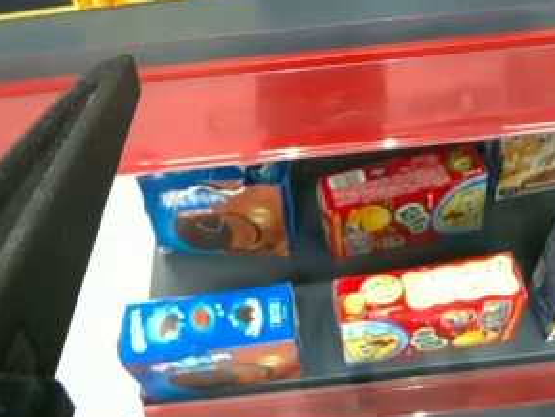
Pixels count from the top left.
Input: How long is the red can at pixel <397, 203> in actual size?
A) 9 inches
B) 14 inches
C) 6 inches
Output: C)
Input: Please report the distance between the lens and the red can at pixel <397, 203>.
A) 11 inches
B) 24 inches
Output: B)
